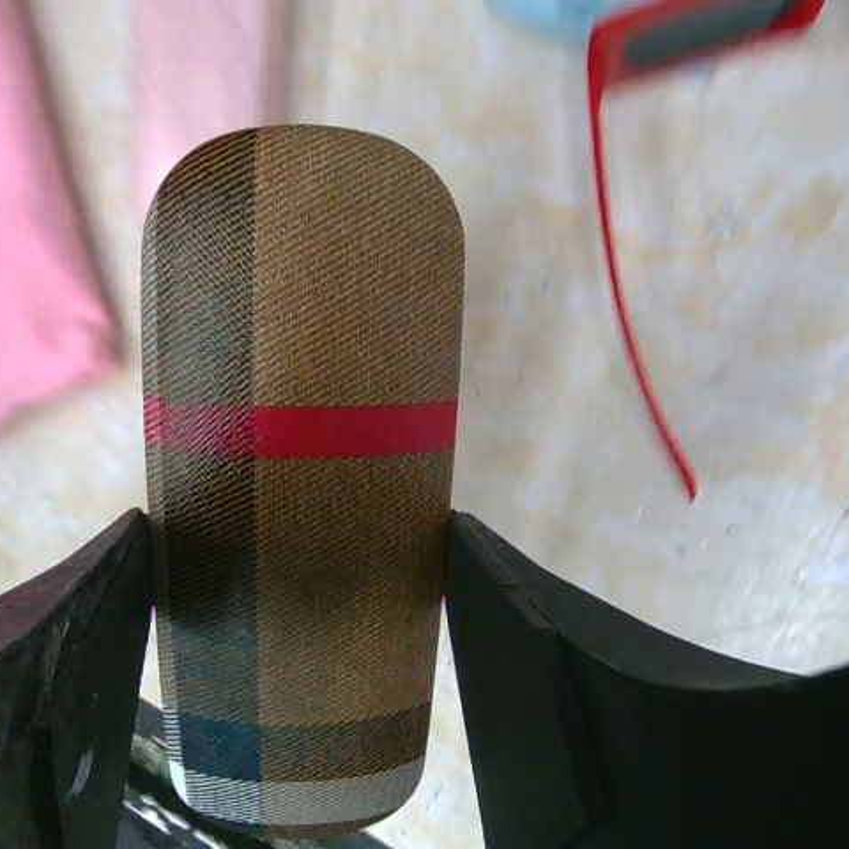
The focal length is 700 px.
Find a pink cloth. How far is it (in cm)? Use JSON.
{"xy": [211, 53], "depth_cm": 26.6}
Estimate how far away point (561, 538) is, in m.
0.254
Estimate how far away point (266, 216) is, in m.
0.116
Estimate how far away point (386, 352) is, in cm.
12.3
